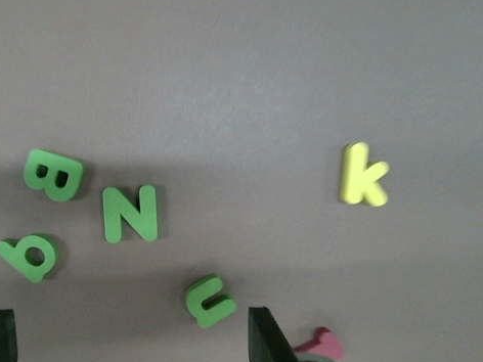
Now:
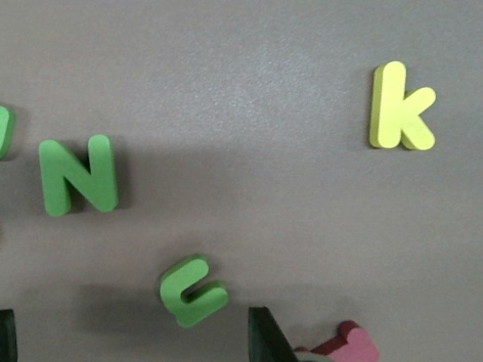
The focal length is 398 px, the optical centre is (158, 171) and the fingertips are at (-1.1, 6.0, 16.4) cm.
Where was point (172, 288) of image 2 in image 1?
[195, 299]
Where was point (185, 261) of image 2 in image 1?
[205, 279]
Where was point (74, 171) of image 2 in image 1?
[128, 210]
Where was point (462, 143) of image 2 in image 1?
[406, 201]
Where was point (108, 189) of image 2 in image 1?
[152, 225]
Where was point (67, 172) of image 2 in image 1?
[122, 211]
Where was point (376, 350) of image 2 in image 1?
[341, 349]
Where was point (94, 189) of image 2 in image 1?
[142, 224]
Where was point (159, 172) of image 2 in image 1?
[188, 213]
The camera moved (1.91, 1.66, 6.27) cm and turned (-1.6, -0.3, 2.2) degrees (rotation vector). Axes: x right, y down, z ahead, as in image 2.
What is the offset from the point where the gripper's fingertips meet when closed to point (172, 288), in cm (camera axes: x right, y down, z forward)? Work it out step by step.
In image 1: (195, 299)
Lens distortion: small
With the camera's turn undone = (195, 299) rotated by (1.6, 0.3, -2.2) degrees = (201, 285)
Disparity in x = 201 - 172 = 29 px
Pixels from centre = 201 - 158 = 43 px
Depth = (focal length * move right - pixels from centre * move ahead) / disparity = (398 * 1.91 - 43 * 6.27) / 29 = (760.18 - 269.61) / 29 = 490.57 / 29 = 16.9 cm
Right of the camera = (x - centre x) * depth / focal length = (172 - 158) * 16.9 / 398 = 0.6 cm
Down from the camera = (y - centre y) * depth / focal length = (288 - 171) * 16.9 / 398 = 5.0 cm
From the fingertips = (right, down, depth) - fingertips = (0.6, 5.0, 16.9) - (-1.1, 6.0, 16.4) = (1.7, -1.0, 0.5) cm
Between the fingers? maybe
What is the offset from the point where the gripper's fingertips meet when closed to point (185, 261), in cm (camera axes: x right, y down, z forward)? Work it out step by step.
In image 1: (205, 279)
Lens distortion: small
With the camera's turn undone = (205, 279) rotated by (1.6, 0.3, -2.2) degrees = (211, 265)
Disparity in x = 211 - 185 = 26 px
Pixels from centre = 211 - 158 = 53 px
Depth = (focal length * move right - pixels from centre * move ahead) / disparity = (398 * 1.91 - 53 * 6.27) / 26 = (760.18 - 332.31) / 26 = 427.87 / 26 = 16.5 cm
Right of the camera = (x - centre x) * depth / focal length = (185 - 158) * 16.5 / 398 = 1.1 cm
Down from the camera = (y - centre y) * depth / focal length = (261 - 171) * 16.5 / 398 = 3.7 cm
From the fingertips = (right, down, depth) - fingertips = (1.1, 3.7, 16.5) - (-1.1, 6.0, 16.4) = (2.2, -2.3, 0.1) cm
Between the fingers? no
